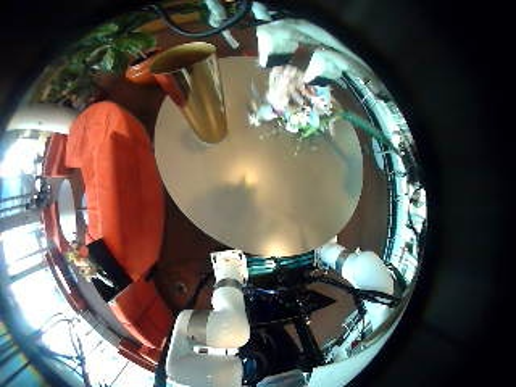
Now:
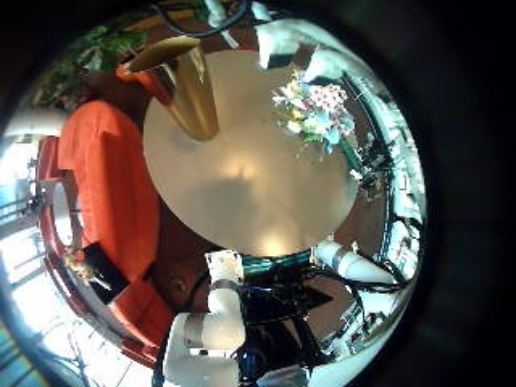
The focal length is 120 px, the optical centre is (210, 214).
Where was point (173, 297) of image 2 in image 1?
[174, 298]
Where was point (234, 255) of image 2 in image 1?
[239, 255]
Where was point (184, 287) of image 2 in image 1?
[186, 289]
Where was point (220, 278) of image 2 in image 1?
[225, 276]
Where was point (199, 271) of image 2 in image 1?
[201, 273]
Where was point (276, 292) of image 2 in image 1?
[279, 294]
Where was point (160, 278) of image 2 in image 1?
[162, 278]
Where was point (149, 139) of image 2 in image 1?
[159, 139]
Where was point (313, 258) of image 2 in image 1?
[316, 261]
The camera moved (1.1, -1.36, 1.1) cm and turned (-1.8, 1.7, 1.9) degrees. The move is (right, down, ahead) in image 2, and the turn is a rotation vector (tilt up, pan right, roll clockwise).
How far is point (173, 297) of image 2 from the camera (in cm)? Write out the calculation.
Same point in image 1: (174, 298)
Lens distortion: too large to triangulate
Estimated depth ≈ 136.1 cm
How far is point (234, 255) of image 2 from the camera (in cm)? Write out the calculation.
Same point in image 1: (239, 255)
Lens distortion: small
Without the rotation = (239, 255) rotated by (1.8, -1.7, -1.9) degrees = (236, 250)
Parallax in y = 250 − 255 = -5 px, too small to triangulate
Estimated depth ≈ 45.2 cm
